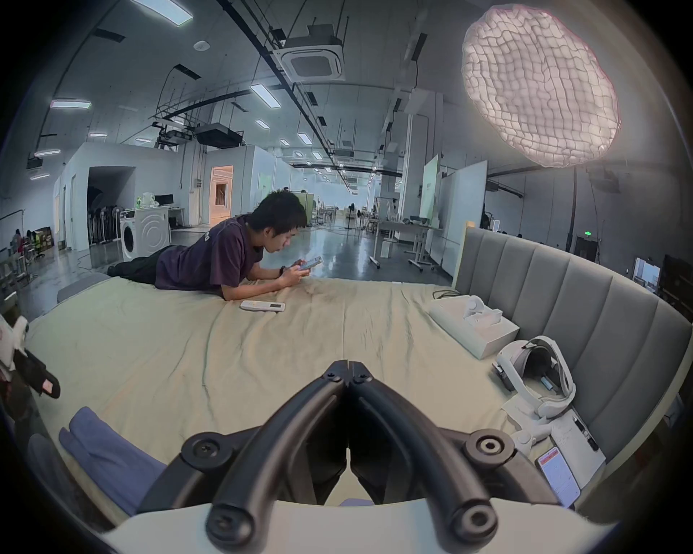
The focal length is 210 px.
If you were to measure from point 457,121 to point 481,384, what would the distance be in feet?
23.57

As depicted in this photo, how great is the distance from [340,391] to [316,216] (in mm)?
6806

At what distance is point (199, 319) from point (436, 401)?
2.252 feet

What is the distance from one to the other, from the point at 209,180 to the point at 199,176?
452mm

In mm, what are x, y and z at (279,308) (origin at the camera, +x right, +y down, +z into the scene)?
(-225, 106, 669)

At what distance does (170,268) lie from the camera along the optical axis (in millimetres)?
691

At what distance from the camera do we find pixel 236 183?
6.05 m

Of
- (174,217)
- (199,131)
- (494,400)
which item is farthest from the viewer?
(174,217)

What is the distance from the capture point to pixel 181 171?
5.01 metres

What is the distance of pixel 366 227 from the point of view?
649.3 centimetres

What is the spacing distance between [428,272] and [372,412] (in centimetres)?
340.2

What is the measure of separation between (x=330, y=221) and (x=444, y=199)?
3.77 m

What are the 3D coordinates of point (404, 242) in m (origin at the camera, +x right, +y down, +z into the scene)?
(1.650, -0.994, 5.676)

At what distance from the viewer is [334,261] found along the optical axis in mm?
3315

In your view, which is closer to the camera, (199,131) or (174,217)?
(199,131)

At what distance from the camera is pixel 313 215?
21.522 ft

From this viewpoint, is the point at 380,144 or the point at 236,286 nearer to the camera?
the point at 236,286

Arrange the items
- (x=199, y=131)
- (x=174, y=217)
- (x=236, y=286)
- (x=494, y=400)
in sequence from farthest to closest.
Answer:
(x=174, y=217), (x=199, y=131), (x=236, y=286), (x=494, y=400)

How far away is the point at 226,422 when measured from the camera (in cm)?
25.6

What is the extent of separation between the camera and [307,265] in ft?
2.84

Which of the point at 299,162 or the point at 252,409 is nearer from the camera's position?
the point at 252,409

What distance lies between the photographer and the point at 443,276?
9.990 feet

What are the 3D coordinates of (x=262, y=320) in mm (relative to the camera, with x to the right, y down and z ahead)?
(-258, 134, 590)
